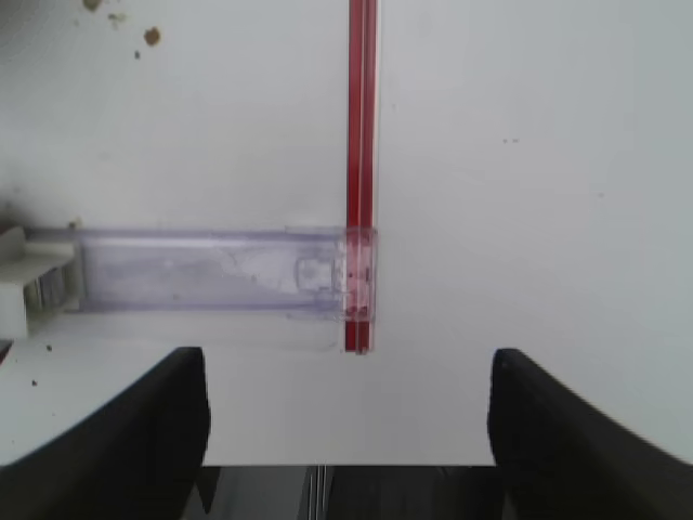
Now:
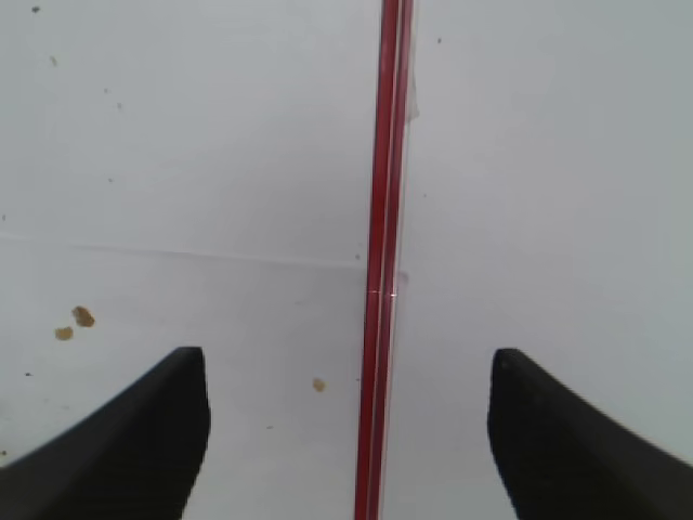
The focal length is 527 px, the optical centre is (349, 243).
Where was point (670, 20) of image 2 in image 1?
out of view
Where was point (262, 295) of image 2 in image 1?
out of view
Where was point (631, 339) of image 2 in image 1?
out of view
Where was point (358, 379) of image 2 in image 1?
out of view
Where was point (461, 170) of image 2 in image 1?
out of view
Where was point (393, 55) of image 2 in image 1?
out of view
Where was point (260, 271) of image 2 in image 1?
out of view
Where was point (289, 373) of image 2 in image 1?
out of view
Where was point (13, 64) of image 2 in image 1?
out of view
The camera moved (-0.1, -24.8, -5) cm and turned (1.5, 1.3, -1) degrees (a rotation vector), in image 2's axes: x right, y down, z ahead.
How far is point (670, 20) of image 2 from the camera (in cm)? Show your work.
Match in image 1: out of view, so can't triangulate
Estimated depth ≈ 18.7 cm
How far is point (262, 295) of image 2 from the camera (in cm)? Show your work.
Match in image 1: out of view, so can't triangulate
Estimated depth ≈ 20.4 cm
